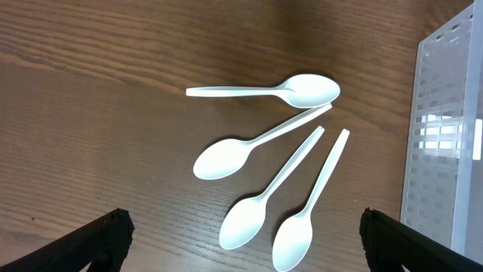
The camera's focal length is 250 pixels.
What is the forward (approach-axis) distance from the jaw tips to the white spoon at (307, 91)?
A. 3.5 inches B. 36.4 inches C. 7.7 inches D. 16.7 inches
C.
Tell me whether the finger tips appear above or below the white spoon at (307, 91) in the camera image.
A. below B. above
A.
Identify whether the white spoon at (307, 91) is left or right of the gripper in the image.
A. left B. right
B.
